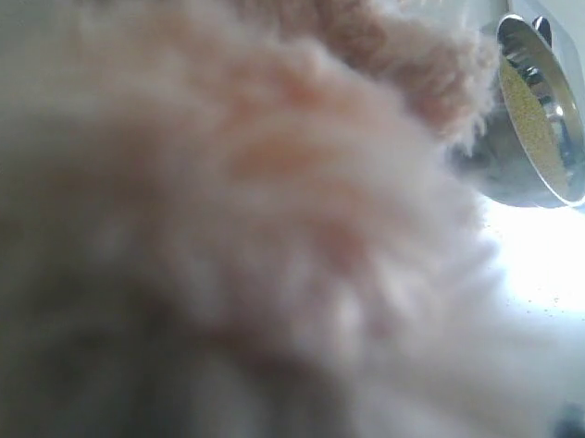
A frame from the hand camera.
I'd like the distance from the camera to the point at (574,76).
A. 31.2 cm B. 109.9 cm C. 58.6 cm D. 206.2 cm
C.
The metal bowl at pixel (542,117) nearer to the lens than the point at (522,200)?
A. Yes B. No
B.
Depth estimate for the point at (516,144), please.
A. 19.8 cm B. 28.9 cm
B.
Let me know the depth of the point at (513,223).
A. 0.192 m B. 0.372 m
B.
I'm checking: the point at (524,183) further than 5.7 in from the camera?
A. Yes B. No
A.
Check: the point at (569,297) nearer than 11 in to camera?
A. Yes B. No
B.
